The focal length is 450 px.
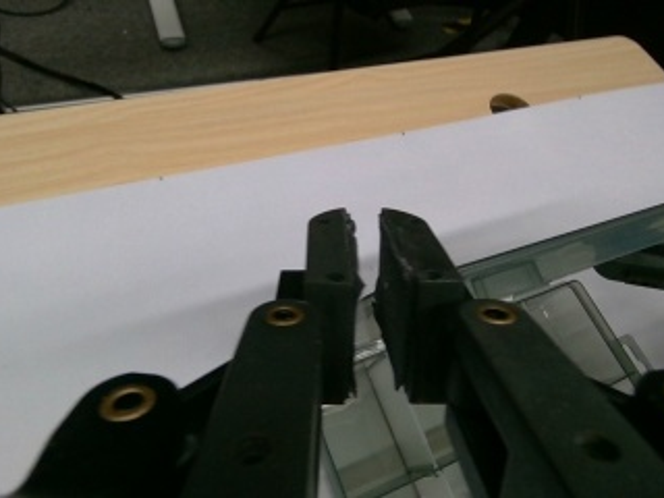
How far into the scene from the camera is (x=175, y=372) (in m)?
0.261

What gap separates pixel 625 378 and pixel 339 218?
0.257 metres

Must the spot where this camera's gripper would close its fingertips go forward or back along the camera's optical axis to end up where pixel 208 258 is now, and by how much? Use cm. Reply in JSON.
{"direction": "forward", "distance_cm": 19.0}

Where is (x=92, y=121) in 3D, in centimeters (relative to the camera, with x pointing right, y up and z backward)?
(-19.0, 10.1, -35.5)

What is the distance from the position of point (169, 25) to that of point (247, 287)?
1.230m

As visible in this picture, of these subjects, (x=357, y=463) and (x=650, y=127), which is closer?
(x=357, y=463)

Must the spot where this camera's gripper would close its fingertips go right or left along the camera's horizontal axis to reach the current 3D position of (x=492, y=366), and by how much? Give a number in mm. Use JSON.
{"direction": "right", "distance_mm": 17}

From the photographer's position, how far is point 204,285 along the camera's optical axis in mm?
289

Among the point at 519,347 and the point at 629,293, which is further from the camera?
the point at 629,293

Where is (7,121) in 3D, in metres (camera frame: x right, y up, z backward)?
(-0.247, 0.097, -0.341)

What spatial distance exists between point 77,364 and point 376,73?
0.359 meters

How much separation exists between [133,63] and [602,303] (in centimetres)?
125.6

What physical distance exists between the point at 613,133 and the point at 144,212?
0.431 m

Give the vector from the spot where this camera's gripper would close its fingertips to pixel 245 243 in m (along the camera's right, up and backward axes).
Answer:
(-0.064, -0.001, -0.200)

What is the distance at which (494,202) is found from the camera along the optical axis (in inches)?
14.39

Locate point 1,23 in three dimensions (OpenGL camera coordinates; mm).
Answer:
(-869, 591, -1178)

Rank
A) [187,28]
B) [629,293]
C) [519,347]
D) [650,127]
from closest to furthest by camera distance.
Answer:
[519,347]
[629,293]
[650,127]
[187,28]

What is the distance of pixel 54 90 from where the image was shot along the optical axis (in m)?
1.124

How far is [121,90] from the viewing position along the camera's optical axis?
3.790 ft

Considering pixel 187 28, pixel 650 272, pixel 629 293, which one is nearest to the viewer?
pixel 650 272

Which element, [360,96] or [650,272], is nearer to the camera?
[650,272]

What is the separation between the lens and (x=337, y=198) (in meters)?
0.340

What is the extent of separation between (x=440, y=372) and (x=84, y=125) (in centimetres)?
36.4

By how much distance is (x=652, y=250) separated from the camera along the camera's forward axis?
257mm

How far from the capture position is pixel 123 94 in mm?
1150

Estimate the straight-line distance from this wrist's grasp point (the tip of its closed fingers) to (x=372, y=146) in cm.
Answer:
27.6

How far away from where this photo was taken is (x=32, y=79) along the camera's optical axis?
1125mm
